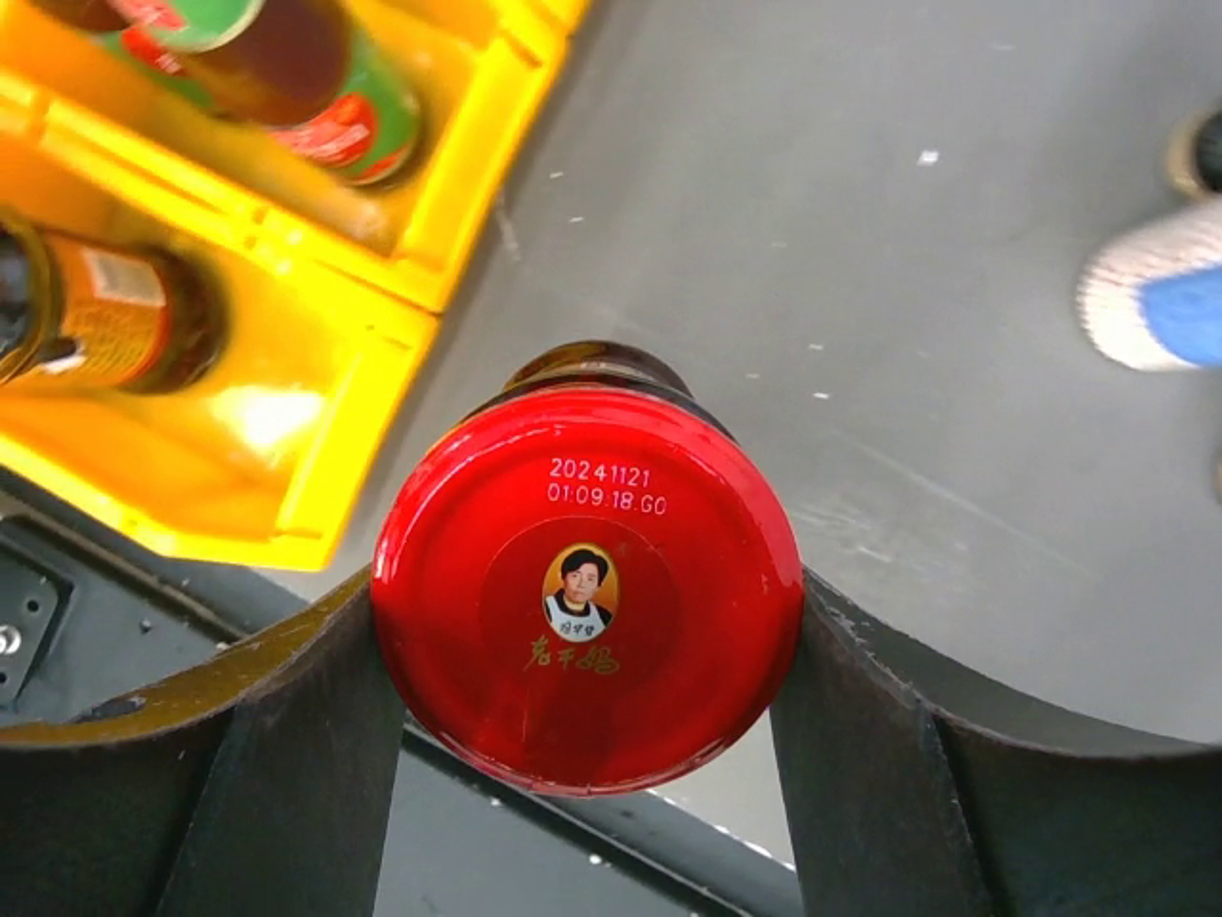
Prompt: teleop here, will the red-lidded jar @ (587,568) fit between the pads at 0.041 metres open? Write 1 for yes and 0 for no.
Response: 0

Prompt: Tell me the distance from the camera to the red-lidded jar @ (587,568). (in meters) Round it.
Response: Approximately 0.11 metres.

